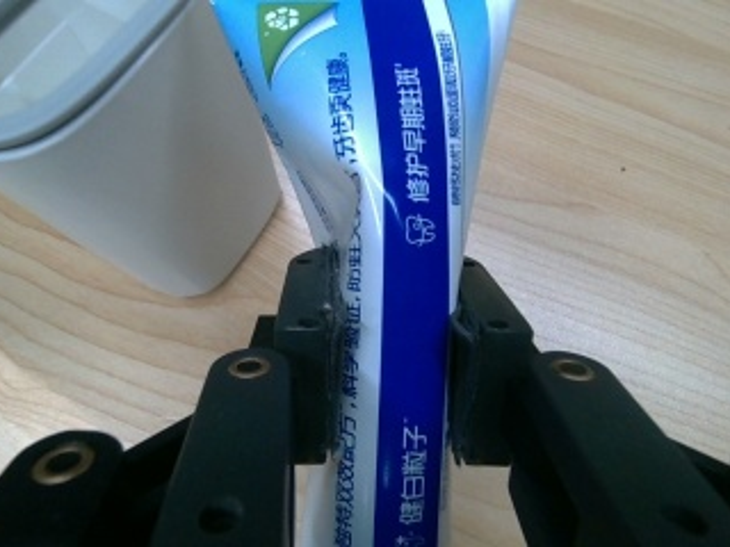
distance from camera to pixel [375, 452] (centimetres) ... 8
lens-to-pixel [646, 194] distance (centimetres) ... 21
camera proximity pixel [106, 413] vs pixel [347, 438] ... pixel [347, 438]
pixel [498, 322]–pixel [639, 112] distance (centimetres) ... 19
